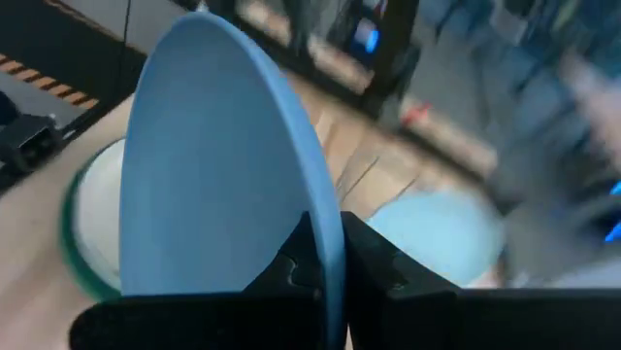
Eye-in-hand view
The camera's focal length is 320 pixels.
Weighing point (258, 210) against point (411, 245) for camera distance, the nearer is point (258, 210).
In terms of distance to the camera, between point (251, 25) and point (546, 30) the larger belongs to point (546, 30).
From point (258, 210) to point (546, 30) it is 4072 millimetres.
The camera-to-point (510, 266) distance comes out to 618 millimetres.
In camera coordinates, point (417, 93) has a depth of 2653 millimetres.
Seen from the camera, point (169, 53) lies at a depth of 153 millimetres.
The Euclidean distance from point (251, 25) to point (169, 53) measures 585 millimetres.
